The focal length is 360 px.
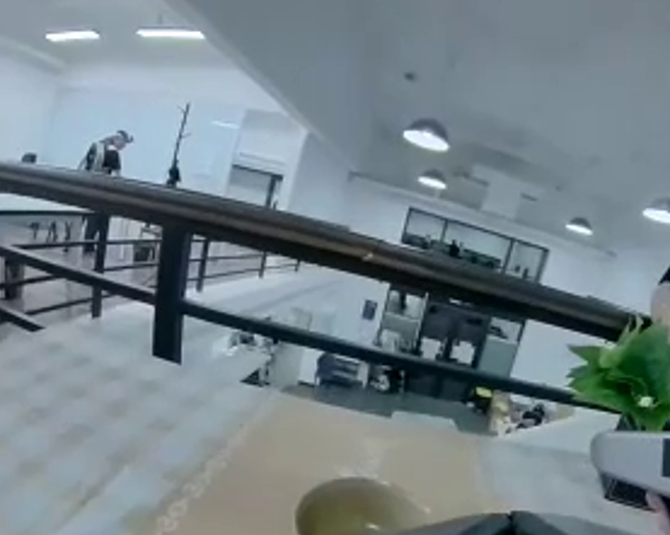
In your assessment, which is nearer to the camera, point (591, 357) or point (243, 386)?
point (591, 357)

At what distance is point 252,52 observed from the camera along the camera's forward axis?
3.306 meters

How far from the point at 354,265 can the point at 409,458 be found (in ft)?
1.355

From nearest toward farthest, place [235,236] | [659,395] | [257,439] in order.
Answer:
[659,395] < [257,439] < [235,236]

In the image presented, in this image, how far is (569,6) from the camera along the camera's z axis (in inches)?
93.60

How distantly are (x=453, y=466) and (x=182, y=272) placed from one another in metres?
0.726

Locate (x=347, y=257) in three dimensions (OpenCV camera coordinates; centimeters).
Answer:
(2.3, -1.9, 76.3)

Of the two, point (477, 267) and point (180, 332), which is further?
point (180, 332)

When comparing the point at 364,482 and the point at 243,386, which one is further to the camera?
the point at 243,386

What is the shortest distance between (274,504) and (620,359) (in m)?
0.422

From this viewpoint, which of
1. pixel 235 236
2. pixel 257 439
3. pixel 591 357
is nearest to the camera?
pixel 591 357

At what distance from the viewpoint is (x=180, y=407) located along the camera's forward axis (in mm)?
508

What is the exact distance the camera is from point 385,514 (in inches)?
11.88

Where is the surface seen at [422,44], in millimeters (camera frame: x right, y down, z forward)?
(740, -2419, 3746)

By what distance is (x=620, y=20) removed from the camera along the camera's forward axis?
2.175 metres

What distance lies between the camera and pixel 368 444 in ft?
1.561

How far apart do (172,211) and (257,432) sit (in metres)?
0.562

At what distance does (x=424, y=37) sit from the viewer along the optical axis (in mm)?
3618

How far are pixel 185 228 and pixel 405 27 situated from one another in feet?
12.196

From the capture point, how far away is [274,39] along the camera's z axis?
3326 mm

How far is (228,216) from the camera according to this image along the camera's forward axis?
0.831m

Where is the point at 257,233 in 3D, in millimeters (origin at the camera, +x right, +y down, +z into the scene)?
(-158, -69, 814)

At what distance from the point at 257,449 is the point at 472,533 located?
1.350 feet
